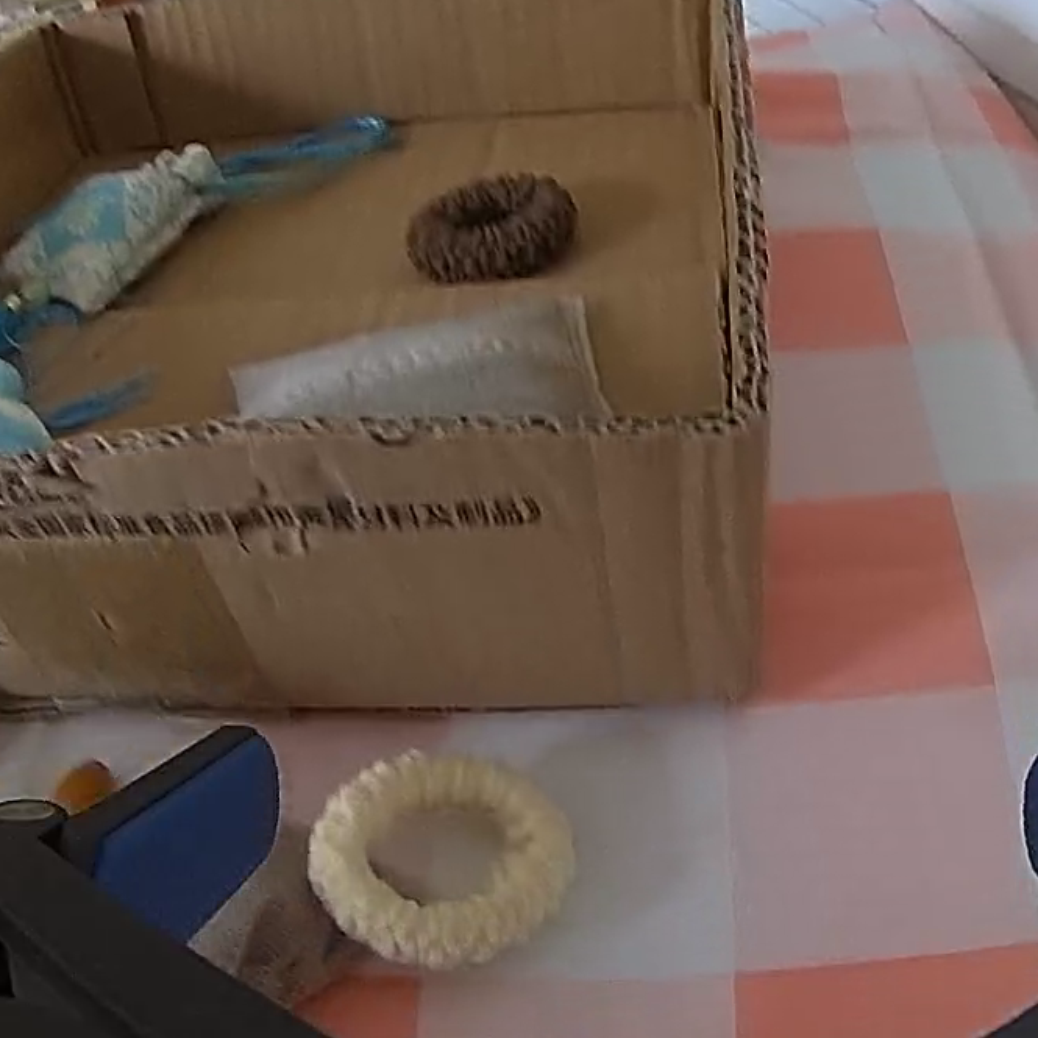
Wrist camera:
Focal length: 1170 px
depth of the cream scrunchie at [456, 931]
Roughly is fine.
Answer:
approx. 18 cm
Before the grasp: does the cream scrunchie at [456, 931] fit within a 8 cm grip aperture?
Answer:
yes
